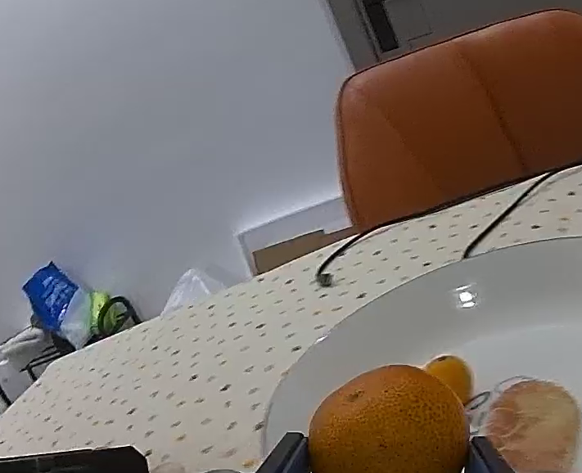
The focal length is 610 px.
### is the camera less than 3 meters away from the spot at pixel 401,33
yes

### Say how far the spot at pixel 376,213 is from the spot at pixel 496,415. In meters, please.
0.43 meters

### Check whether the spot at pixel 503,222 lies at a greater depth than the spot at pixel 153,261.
no

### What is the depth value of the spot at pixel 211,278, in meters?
1.88 meters

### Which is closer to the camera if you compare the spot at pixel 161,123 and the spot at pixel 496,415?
the spot at pixel 496,415

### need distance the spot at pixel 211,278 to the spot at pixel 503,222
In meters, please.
1.47 meters

